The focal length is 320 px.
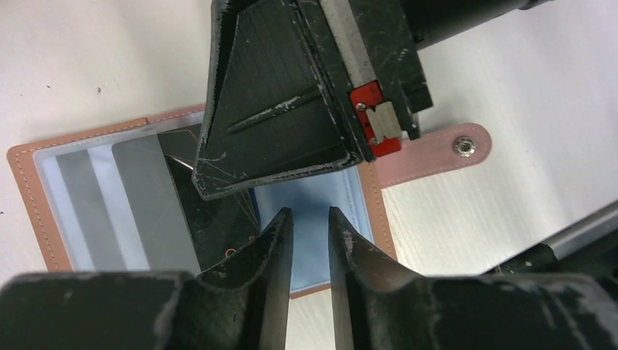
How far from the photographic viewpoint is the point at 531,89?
171 mm

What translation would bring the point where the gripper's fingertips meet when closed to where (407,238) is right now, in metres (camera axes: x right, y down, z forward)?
(0.052, 0.015, 0.020)

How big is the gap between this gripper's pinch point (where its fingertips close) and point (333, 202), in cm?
1.5

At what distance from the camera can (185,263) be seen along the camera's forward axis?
0.483 feet

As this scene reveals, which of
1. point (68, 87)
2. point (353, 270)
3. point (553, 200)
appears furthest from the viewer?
point (553, 200)

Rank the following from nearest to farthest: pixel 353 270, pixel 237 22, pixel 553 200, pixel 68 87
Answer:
pixel 353 270 → pixel 237 22 → pixel 68 87 → pixel 553 200

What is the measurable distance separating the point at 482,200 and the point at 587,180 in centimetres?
6.6

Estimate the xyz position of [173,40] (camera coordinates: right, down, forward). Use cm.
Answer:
(-6.6, -6.4, 14.7)

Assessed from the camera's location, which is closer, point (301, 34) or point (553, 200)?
point (301, 34)

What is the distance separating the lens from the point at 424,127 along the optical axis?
0.165 metres

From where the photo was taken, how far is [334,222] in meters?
0.125

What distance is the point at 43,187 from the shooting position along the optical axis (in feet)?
0.471

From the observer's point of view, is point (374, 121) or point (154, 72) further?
point (154, 72)

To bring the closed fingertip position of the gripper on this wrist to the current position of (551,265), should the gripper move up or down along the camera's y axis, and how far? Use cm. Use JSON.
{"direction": "down", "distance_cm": 3.2}

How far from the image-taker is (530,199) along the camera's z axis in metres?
0.176

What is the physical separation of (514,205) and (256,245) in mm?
152

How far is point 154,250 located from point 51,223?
0.157 feet

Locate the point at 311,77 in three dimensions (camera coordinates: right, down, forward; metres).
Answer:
(-0.001, -0.029, 0.094)

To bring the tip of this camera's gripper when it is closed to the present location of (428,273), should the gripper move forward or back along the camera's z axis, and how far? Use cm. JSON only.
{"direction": "forward", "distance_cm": 2.3}

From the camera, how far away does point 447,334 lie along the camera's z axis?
0.031m

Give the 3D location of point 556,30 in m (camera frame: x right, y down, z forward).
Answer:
(0.132, -0.079, 0.170)

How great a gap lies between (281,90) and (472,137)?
0.105 meters

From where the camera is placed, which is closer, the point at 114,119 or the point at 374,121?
the point at 374,121

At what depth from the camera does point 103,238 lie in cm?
14.2

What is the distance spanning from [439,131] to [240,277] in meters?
0.128

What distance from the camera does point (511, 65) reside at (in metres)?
0.168

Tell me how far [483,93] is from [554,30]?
0.053 meters
